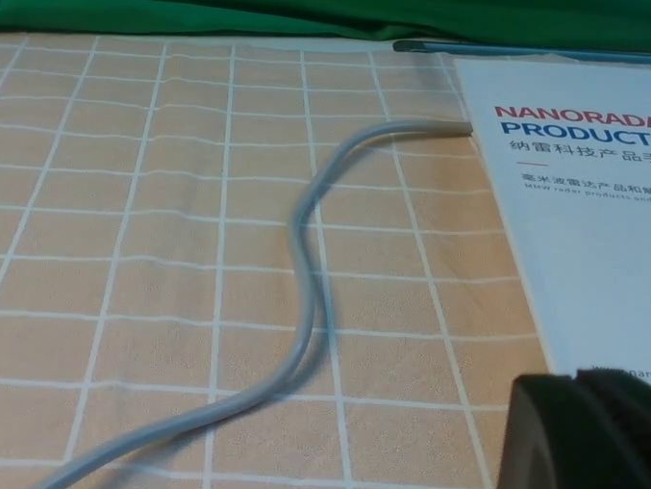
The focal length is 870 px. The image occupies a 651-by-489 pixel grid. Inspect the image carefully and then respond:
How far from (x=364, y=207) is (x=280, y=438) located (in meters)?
0.155

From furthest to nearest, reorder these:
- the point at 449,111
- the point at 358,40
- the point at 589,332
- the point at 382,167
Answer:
the point at 358,40 → the point at 449,111 → the point at 382,167 → the point at 589,332

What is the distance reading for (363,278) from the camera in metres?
0.376

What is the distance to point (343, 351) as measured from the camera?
13.24 inches

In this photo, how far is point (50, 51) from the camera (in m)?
0.533

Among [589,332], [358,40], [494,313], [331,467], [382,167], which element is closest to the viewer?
[331,467]

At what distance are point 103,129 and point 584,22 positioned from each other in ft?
1.153

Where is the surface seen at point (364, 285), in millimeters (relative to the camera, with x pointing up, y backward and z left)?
(-17, -372, -17)

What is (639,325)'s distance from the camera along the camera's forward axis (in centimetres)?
32.6

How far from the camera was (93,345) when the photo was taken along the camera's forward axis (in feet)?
1.062

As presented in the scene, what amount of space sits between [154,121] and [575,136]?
0.219m

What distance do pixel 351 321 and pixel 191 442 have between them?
89 millimetres

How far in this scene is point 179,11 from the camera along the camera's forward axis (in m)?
0.581

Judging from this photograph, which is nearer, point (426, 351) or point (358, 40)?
point (426, 351)

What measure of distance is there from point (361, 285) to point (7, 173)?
0.599 feet

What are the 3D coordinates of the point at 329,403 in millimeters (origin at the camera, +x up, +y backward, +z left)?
(-57, -313, -1)

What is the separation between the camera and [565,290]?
13.36 inches

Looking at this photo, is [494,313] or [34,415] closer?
[34,415]

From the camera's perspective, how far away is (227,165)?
0.443m

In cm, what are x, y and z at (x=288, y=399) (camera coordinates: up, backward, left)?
(-5.5, -31.2, 1.3)

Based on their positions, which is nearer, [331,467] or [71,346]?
[331,467]

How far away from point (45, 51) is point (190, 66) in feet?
0.304

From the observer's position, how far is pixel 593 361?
0.308 meters
